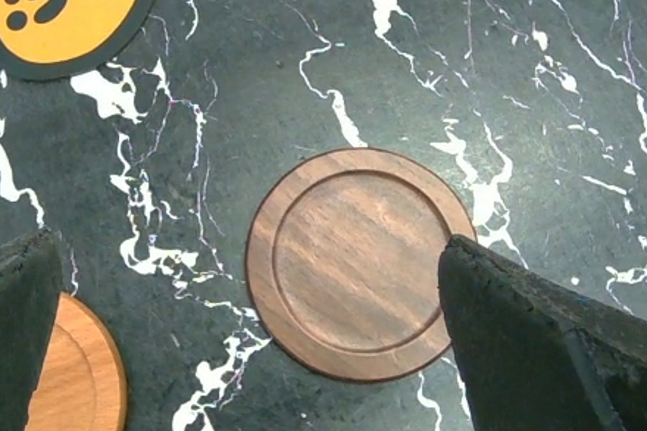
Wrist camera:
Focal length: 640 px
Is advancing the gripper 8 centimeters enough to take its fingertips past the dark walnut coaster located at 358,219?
Yes.
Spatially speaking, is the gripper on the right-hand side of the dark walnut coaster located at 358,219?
No.
